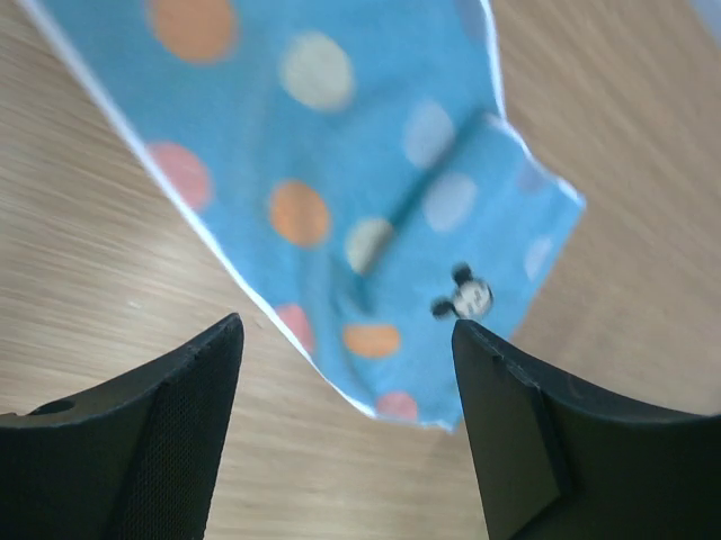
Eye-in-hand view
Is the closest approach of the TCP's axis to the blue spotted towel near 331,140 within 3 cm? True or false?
False

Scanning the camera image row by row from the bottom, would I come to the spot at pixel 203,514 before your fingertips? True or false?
True.

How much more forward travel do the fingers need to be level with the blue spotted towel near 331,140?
About 0.173 m.

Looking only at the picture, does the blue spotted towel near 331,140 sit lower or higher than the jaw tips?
Higher.

